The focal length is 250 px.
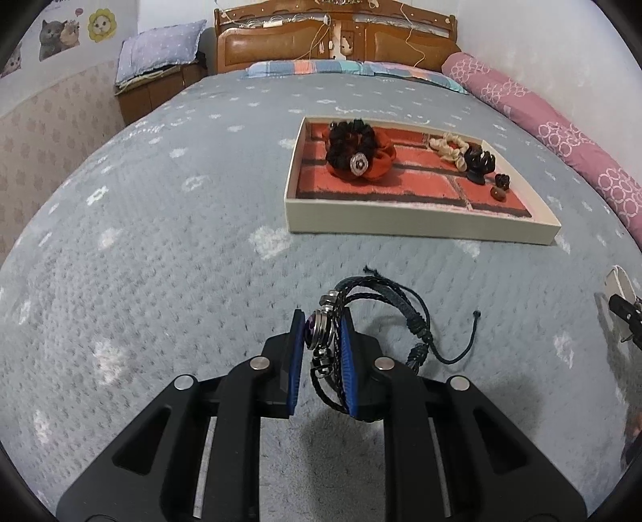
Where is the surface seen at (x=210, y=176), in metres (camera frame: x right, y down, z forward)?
(-0.145, -0.104, 0.292)

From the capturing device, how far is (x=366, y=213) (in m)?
0.20

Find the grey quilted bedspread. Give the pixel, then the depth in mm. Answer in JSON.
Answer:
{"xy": [161, 241], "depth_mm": 209}

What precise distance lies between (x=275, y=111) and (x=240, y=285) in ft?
1.60

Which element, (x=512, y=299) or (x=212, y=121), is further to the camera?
(x=212, y=121)

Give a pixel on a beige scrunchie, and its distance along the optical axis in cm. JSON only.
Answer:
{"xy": [447, 147], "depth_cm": 31.3}

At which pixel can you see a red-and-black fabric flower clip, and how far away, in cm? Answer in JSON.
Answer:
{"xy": [359, 157], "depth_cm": 25.0}

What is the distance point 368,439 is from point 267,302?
11.6 cm

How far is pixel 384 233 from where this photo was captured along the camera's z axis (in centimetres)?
21.8

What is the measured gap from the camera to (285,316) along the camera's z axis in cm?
16.8

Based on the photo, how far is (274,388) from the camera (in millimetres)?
68

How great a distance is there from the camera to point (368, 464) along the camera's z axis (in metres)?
0.10

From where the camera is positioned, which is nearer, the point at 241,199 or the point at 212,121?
the point at 241,199

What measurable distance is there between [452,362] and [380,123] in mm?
361

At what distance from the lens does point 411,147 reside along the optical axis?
0.36 meters

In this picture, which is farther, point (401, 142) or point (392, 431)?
point (401, 142)

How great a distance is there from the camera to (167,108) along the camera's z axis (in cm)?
66.7

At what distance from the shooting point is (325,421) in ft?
0.40

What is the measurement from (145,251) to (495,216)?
0.34m

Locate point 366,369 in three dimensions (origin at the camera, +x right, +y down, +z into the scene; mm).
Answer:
(15, 38, 75)
